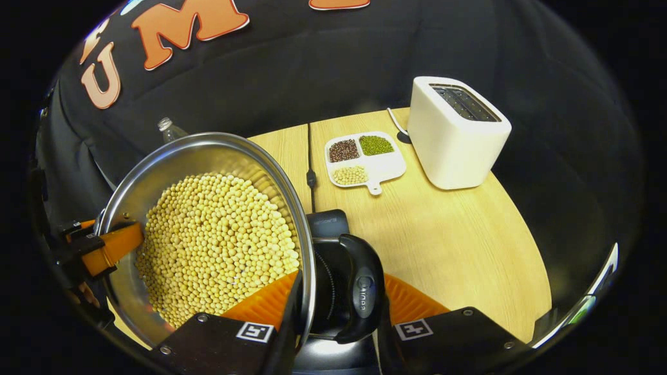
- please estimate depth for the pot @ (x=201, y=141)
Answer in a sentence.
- The depth of the pot @ (x=201, y=141) is 6.8 in.
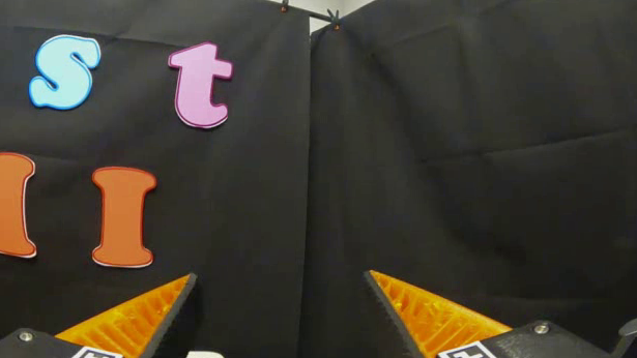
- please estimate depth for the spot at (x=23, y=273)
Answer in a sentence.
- The depth of the spot at (x=23, y=273) is 20.7 in.
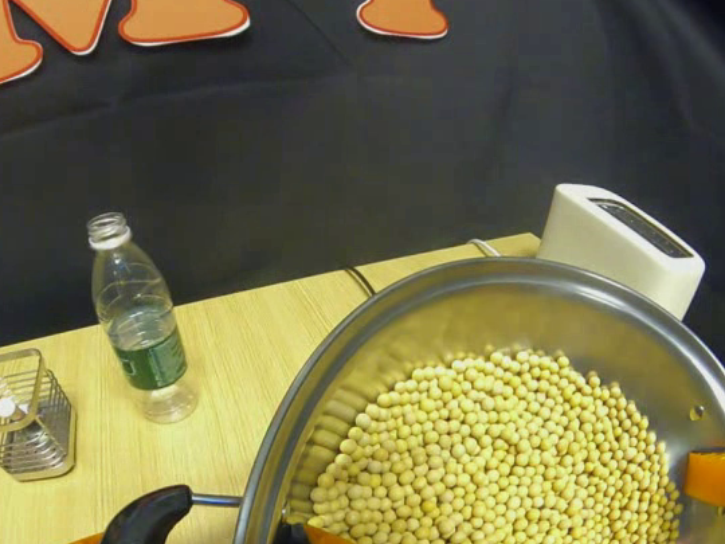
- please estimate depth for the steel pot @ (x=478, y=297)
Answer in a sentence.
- The depth of the steel pot @ (x=478, y=297) is 8.5 in.
